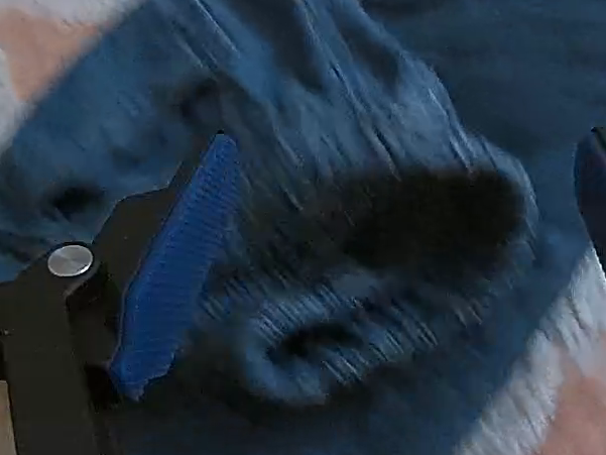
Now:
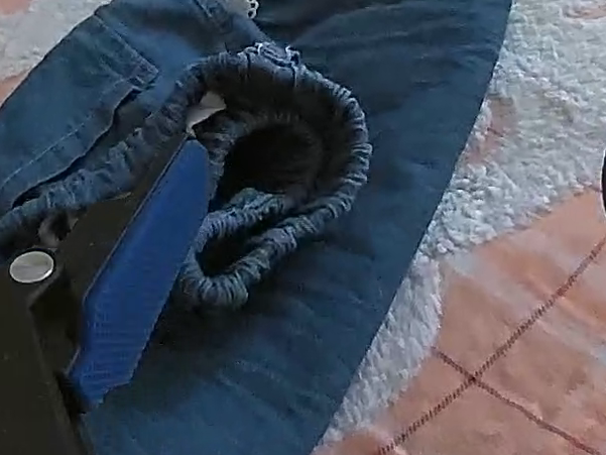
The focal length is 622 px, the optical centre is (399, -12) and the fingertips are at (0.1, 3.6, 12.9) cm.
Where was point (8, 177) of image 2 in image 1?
[56, 165]
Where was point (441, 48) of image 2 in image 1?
[595, 65]
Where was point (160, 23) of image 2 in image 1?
out of view
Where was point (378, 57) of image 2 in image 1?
[517, 68]
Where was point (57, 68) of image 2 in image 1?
[127, 37]
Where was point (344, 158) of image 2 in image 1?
[467, 226]
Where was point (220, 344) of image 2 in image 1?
[288, 425]
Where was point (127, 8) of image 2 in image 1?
out of view
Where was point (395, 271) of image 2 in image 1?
[505, 358]
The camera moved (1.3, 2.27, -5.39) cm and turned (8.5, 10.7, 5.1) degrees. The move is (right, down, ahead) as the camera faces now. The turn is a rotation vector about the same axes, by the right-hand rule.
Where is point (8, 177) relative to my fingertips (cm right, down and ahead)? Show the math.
In image 1: (56, 165)
Lens distortion: large, but it has little effect on this depth
Corrected for the turn = (56, 165) rotated by (-8.5, -10.7, -5.1) degrees = (-119, 346)
Disparity in y = 346 - 177 = 169 px
Pixels from centre = 346 - (-12) = 358 px
Depth = (focal length · move down - pixels from centre · move ahead) / disparity = (622 · 2.27 - 358 · (-5.39)) / 169 = (1411.94 - (-1929.62)) / 169 = 3341.56 / 169 = 19.8 cm
Right of the camera ≈ -15.1 cm
Down from the camera ≈ 7.3 cm
From the fingertips = (right, down, depth) - fingertips = (-15.1, 7.3, 19.8) - (0.1, 3.6, 12.9) = (-15.2, 3.7, 6.9) cm
Would closing now pinch that exact spot? no
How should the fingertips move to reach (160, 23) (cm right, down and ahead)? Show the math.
In image 1: out of view, so can't triangulate
Depth ≈ 24.8 cm
Right of the camera ≈ -10.0 cm
Down from the camera ≈ 1.5 cm
From the fingertips = (right, down, depth) - fingertips = (-10.0, 1.5, 24.8) - (0.1, 3.6, 12.9) = (-10.1, -2.1, 11.9) cm
Would closing now pinch that exact spot? no
